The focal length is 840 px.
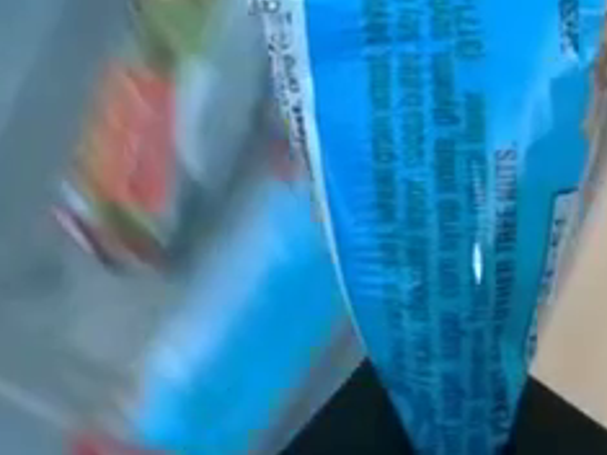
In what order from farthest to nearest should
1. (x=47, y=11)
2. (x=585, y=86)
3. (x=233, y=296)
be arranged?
(x=47, y=11)
(x=233, y=296)
(x=585, y=86)

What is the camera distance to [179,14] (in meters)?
0.206

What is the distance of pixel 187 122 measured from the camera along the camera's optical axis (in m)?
0.205

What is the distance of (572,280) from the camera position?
0.229 m

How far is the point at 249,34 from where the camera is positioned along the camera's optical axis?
21.0cm

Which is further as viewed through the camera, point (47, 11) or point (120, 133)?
point (47, 11)

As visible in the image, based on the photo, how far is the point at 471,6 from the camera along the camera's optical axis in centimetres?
7.2

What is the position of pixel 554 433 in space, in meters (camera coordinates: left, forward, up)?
(-0.024, 0.078, -0.019)

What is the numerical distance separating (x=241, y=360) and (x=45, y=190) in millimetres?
79

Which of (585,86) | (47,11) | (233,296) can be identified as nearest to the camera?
(585,86)

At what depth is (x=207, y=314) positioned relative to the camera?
19.9 centimetres

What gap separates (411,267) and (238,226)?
13.5 cm

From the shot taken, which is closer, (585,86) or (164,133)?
(585,86)

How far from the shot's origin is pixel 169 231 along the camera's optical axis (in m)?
0.205

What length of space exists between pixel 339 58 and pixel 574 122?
0.069 ft

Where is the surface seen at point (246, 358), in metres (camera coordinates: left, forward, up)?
(0.013, 0.200, -0.031)

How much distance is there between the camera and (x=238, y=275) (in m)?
0.199

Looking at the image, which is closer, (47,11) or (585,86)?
(585,86)

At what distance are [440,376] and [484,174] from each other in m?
0.018

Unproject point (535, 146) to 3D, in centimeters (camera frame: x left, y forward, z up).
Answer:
(-2.0, 7.1, 0.7)

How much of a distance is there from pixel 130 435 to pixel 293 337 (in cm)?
4.6

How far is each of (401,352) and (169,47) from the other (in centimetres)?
15.0

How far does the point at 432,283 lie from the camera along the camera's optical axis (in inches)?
2.83
